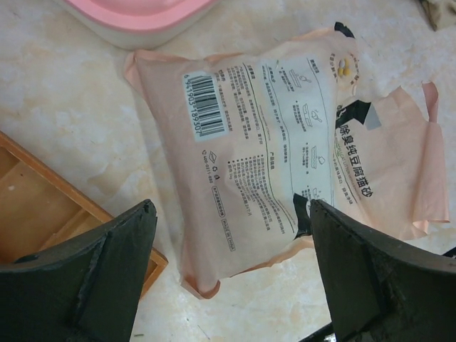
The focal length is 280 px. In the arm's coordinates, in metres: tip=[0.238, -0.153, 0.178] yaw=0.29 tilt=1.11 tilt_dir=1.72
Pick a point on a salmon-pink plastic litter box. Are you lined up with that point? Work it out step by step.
Salmon-pink plastic litter box: at (130, 24)
Where the gripper would land if lowered straight down: (202, 218)
Gap right in the picture ≈ -0.072 m
Gap up in the picture ≈ 0.162 m
Picture right, in the arm's axes = (cos(yaw), sin(yaw)) = (cos(0.29), sin(0.29)) = (0.958, 0.286)
Picture up, in the arm's axes = (-sin(yaw), cos(yaw)) = (-0.286, 0.958)
Move = gap right · picture right + gap up · picture up = -0.072 · (0.958, 0.286) + 0.162 · (-0.286, 0.958) = (-0.115, 0.135) m
Goal = tip + move = (0.238, -0.153) + (-0.115, 0.135) = (0.123, -0.018) m
Length of the move = √((-0.115)² + 0.135²) = 0.177 m
Lined up (within 0.02 m)? 0.177 ≥ 0.02, so no
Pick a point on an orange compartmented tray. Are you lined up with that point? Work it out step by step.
Orange compartmented tray: at (45, 211)
Where the gripper would land if lowered straight down: (202, 218)
Gap right in the picture ≈ -0.146 m
Gap up in the picture ≈ 0.007 m
Picture right, in the arm's axes = (cos(yaw), sin(yaw)) = (cos(0.29), sin(0.29)) = (0.958, 0.286)
Picture up, in the arm's axes = (-sin(yaw), cos(yaw)) = (-0.286, 0.958)
Move = gap right · picture right + gap up · picture up = -0.146 · (0.958, 0.286) + 0.007 · (-0.286, 0.958) = (-0.142, -0.035) m
Goal = tip + move = (0.238, -0.153) + (-0.142, -0.035) = (0.096, -0.188) m
Length of the move = √((-0.142)² + (-0.035)²) = 0.146 m
Lined up (within 0.02 m)? 0.146 ≥ 0.02, so no
